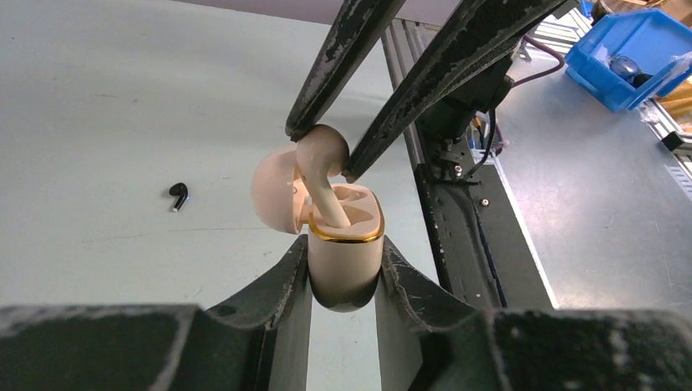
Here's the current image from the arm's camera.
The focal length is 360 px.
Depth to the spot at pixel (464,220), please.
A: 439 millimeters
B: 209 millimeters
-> A
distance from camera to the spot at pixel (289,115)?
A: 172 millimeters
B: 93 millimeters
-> B
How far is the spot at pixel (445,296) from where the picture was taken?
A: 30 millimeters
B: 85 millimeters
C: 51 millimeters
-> B
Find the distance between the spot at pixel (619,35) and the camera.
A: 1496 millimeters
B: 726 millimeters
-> B
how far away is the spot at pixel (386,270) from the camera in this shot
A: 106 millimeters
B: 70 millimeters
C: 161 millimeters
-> A
